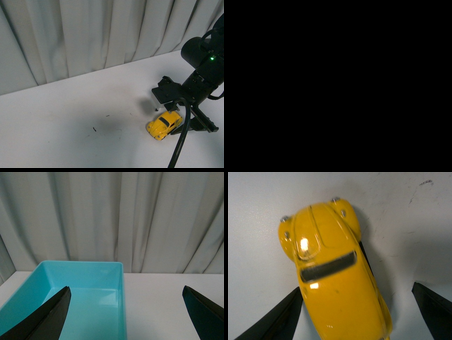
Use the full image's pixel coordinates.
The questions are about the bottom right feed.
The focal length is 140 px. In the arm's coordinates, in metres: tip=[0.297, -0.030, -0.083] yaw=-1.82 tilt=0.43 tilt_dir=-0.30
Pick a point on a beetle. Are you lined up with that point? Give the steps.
Beetle: at (332, 277)
Spot straight below the gripper: (351, 288)
Error right in the image ~ -0.013 m
Error up in the image ~ 0.014 m
Image right, in the arm's axes = (cos(yaw), sin(yaw)) = (cos(-1.82), sin(-1.82)) = (-0.247, -0.969)
Image up, in the arm's axes = (-sin(yaw), cos(yaw)) = (0.969, -0.247)
Move = error right * image right + error up * image up = -0.013 * (-0.247, -0.969) + 0.014 * (0.969, -0.247) = (0.017, 0.009) m
New position = tip + move = (0.297, -0.030) + (0.017, 0.009) = (0.314, -0.021) m
Length of the move = sqrt(0.017**2 + 0.009**2) = 0.019 m
Lined up (within 0.02 m)? 0.019 < 0.02, so yes
